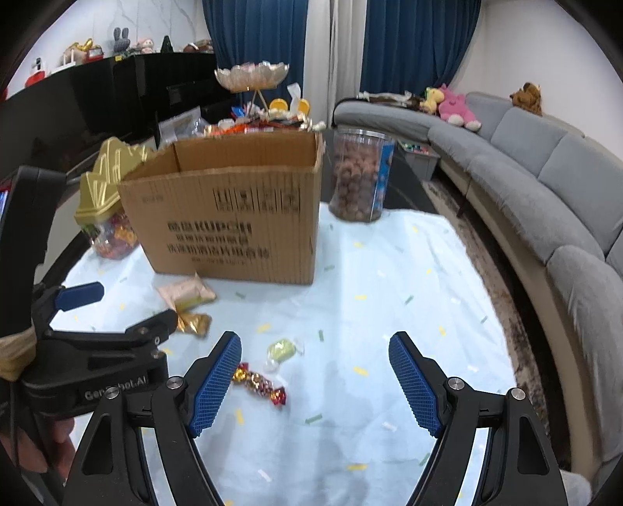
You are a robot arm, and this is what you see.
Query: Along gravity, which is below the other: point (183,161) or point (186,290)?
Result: point (186,290)
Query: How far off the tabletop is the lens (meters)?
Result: ~0.224 meters
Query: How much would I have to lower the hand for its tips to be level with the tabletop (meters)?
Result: ~0.107 meters
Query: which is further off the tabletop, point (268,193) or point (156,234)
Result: point (268,193)
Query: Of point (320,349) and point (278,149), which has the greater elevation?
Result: point (278,149)
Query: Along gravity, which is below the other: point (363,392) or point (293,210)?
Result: point (363,392)
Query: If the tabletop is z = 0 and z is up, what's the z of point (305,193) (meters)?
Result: ~0.126 meters
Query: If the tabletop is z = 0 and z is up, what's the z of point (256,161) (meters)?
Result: ~0.103 meters
